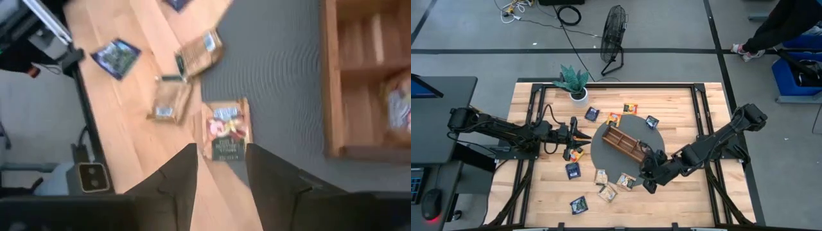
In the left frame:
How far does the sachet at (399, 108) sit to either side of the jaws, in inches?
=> Right: 6.2 inches.
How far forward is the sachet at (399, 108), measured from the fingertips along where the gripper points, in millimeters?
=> 73 millimeters.
